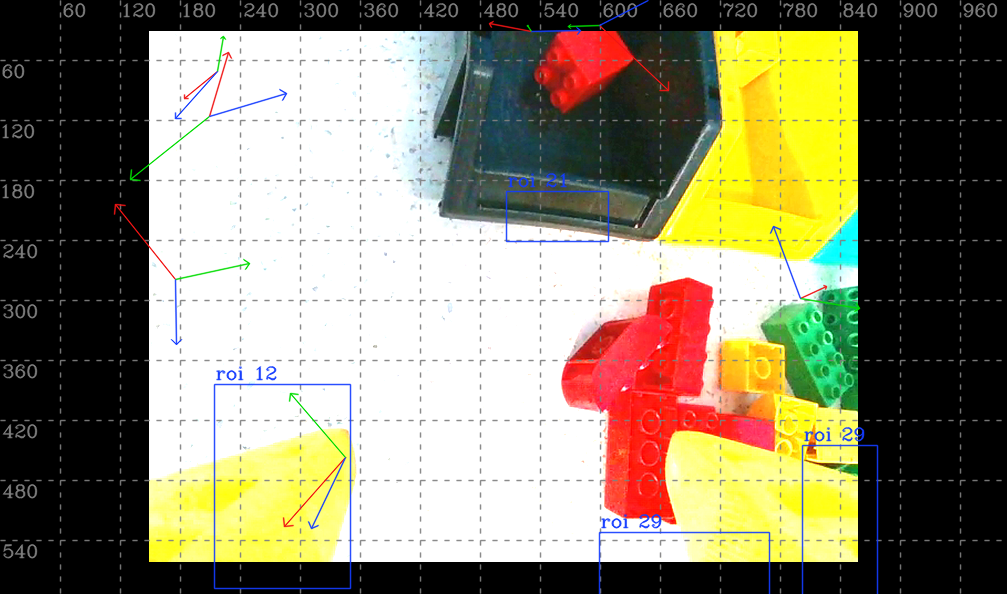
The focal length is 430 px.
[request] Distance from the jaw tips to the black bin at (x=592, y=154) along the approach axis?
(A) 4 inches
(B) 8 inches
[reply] B
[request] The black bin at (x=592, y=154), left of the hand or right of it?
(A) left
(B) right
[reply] B
